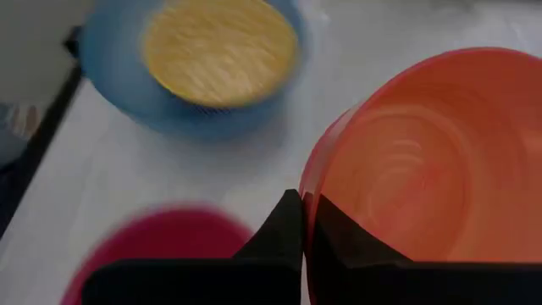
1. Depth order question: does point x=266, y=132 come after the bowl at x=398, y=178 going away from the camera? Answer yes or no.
yes
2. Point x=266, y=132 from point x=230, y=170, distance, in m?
0.048
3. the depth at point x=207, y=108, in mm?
184
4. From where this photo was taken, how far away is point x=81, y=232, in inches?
8.0
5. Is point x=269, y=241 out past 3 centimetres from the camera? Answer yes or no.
yes
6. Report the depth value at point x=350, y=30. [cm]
31.3
